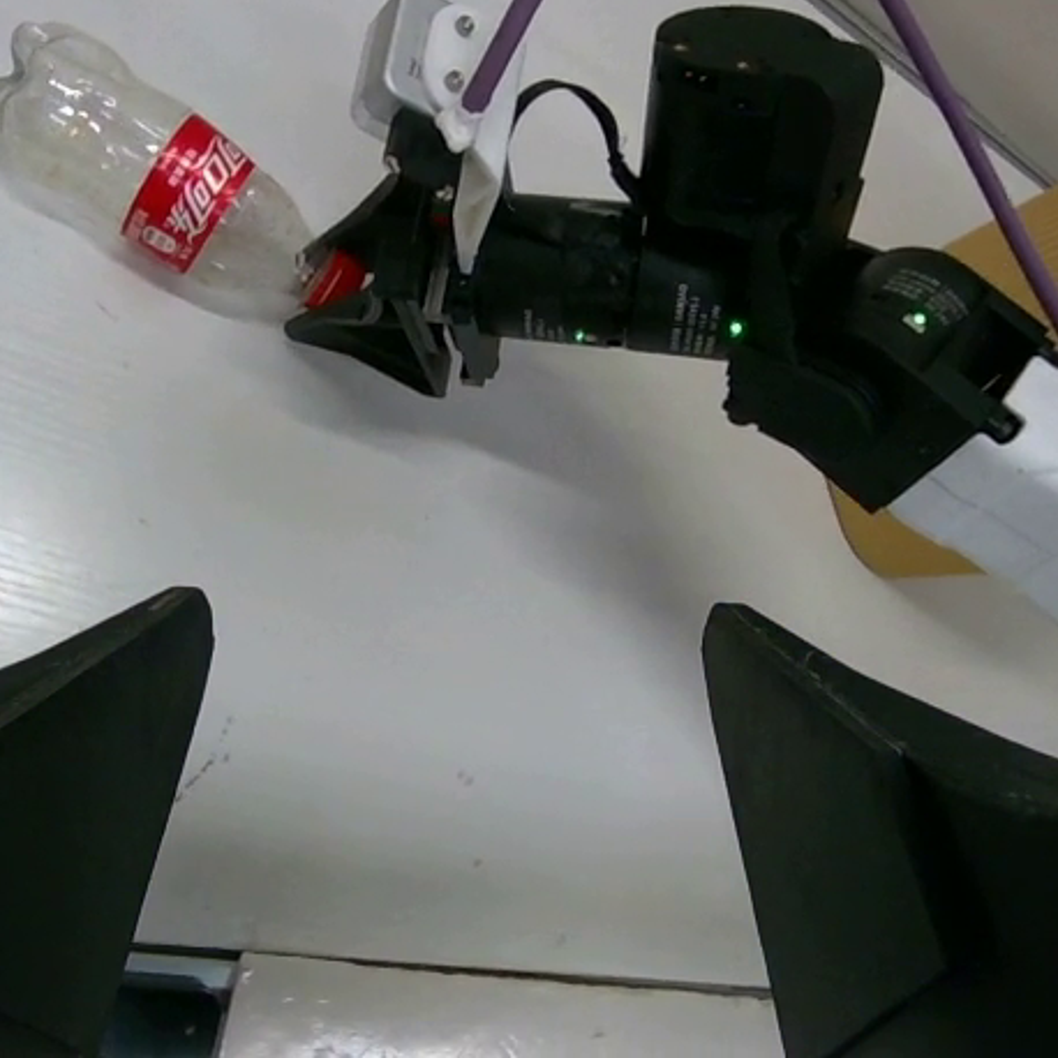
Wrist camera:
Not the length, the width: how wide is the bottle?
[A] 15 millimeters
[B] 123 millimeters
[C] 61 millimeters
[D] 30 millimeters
[C]
